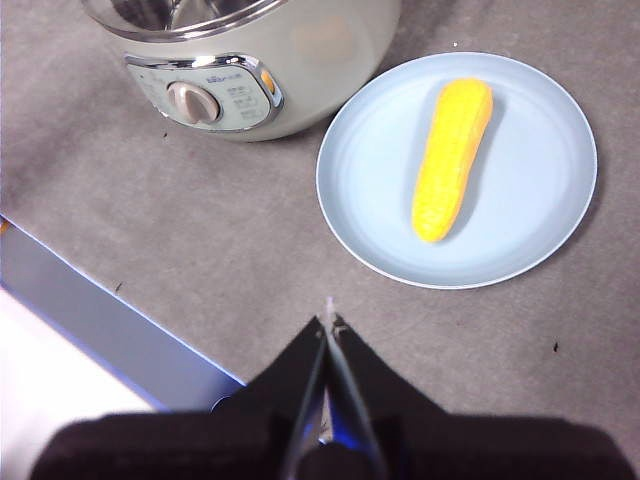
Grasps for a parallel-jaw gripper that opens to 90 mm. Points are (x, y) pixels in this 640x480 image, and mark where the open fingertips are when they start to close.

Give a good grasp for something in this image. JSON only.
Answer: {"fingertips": [[412, 163], [486, 174]]}

